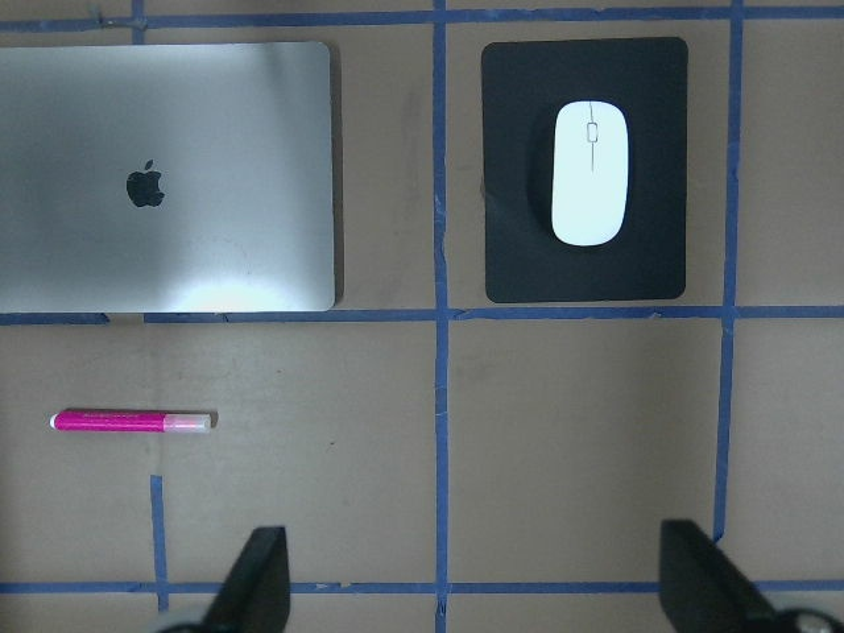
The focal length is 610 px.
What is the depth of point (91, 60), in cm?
49.1
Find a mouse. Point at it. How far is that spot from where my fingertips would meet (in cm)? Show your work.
Where the fingertips would meet: pixel (469, 537), depth ≈ 16.0 cm
Mouse: pixel (590, 170), depth ≈ 47.9 cm
Forward = object depth - fingertip depth = 47.9 - 16.0 = 31.9 cm
Right of the fingertips ≈ 11.7 cm
Down from the fingertips ≈ -17.2 cm
Distance = √(forward² + right² + down²) = √(31.9² + 11.7² + (-17.2)²) = 38.1 cm
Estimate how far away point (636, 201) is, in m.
0.503
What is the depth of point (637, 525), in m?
0.529
